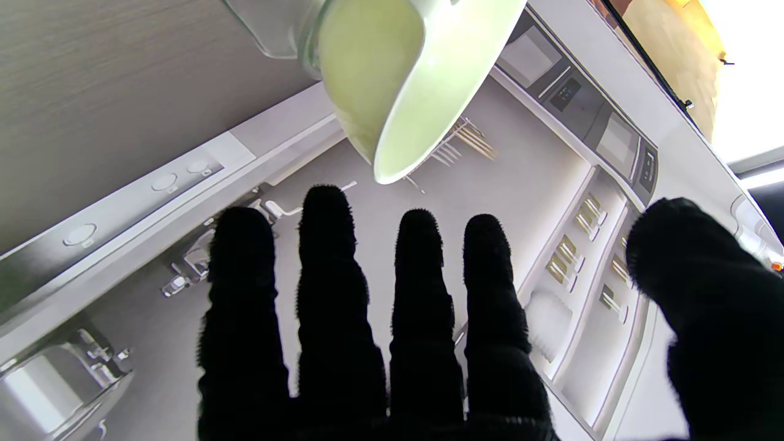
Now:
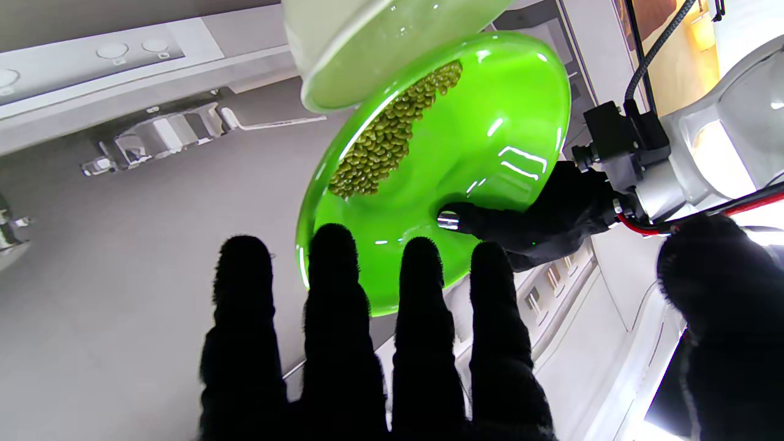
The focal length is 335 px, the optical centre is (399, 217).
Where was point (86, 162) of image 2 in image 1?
[164, 284]
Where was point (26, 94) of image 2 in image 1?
[105, 241]
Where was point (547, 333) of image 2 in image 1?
[638, 328]
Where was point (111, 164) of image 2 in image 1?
[185, 280]
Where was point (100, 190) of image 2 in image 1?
[181, 306]
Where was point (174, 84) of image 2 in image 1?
[221, 194]
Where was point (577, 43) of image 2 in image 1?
[561, 40]
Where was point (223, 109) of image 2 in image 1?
[266, 202]
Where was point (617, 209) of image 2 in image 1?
moved
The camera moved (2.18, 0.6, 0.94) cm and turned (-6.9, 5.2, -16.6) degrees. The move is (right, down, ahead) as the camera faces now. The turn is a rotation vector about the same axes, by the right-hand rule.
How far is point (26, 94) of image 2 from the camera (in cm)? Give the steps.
In image 1: (105, 241)
Lens distortion: too large to triangulate
Depth ≈ 33.0 cm
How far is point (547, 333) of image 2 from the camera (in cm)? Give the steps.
In image 1: (638, 328)
Lens distortion: small
Without the rotation = (638, 328) rotated by (6.9, -5.2, 16.6) degrees = (555, 334)
Shift in x = 555 - 547 = 8 px, too small to triangulate
Depth ≈ 70.9 cm
